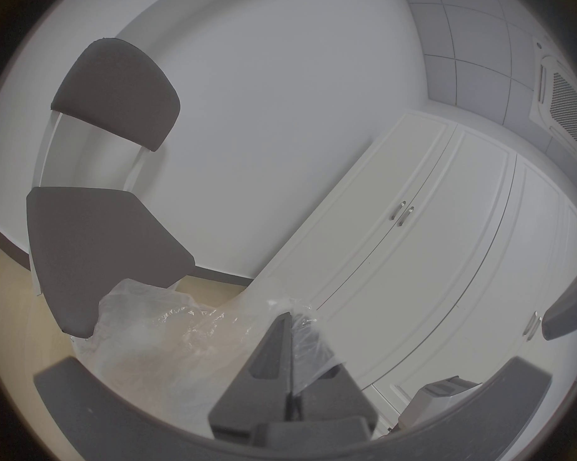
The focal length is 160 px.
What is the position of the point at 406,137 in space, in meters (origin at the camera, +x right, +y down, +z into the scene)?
(0.681, -0.543, 0.721)

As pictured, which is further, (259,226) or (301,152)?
(259,226)

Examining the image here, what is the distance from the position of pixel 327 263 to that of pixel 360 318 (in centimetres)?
29.1

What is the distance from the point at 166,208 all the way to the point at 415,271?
111.2 cm

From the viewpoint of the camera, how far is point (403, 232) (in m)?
0.60

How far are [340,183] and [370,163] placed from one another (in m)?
0.21

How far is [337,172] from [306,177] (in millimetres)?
285

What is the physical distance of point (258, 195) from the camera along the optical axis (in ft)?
2.92

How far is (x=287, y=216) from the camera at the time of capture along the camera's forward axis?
1.10m

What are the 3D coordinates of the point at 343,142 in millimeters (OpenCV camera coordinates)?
(361, -587, 968)

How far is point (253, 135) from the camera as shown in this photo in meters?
0.69

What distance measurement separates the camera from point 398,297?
52.0cm

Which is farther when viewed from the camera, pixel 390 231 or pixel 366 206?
pixel 366 206

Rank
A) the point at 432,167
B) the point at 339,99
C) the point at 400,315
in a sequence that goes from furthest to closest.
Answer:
the point at 339,99
the point at 432,167
the point at 400,315

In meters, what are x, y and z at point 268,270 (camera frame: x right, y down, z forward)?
(-0.119, 0.234, 0.932)

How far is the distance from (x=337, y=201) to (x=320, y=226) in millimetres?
165

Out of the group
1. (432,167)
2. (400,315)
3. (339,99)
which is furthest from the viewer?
(339,99)

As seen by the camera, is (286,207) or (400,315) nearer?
(400,315)

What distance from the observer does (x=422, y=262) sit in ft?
1.68

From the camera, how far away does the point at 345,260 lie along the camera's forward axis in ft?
2.31

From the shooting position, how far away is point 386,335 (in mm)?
487

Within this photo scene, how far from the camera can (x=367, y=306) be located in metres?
0.58

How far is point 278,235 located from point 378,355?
924 mm
